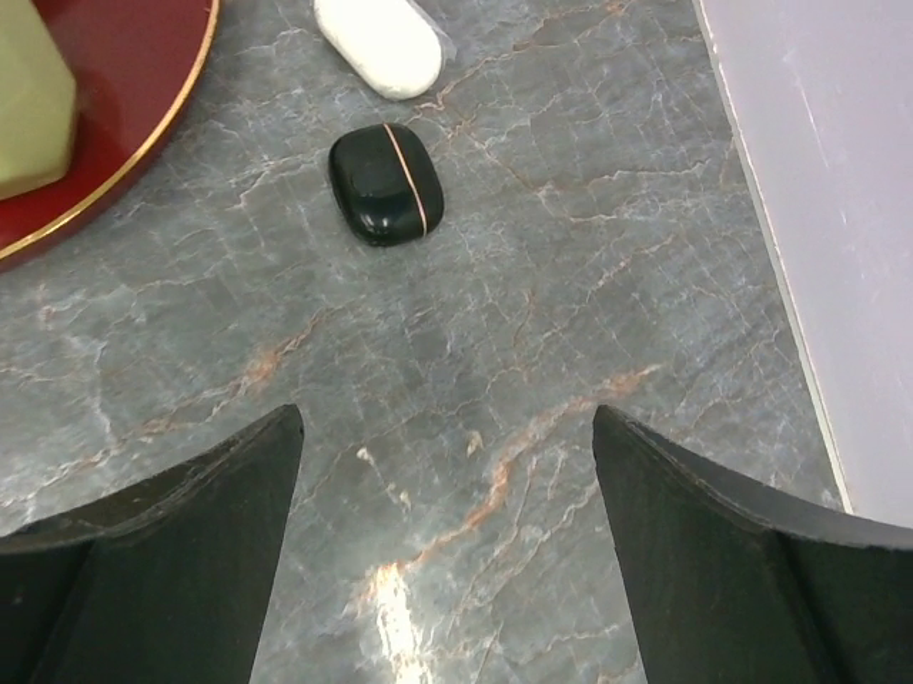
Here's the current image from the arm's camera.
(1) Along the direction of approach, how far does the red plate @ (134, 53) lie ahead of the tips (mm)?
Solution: The forward distance from the fingertips along the approach axis to the red plate @ (134, 53) is 165 millimeters.
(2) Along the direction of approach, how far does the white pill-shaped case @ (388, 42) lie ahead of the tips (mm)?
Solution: The forward distance from the fingertips along the approach axis to the white pill-shaped case @ (388, 42) is 186 millimeters.
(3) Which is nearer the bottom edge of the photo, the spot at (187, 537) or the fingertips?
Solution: The spot at (187, 537) is closer to the bottom edge than the fingertips.
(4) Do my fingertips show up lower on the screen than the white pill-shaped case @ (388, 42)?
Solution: Yes.
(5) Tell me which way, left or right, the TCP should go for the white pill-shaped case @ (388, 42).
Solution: The white pill-shaped case @ (388, 42) lies to the gripper's left.
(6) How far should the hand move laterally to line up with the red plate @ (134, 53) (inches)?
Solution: Seen from the wrist camera, the red plate @ (134, 53) is offset from the fingertips by 5.2 inches to the left.
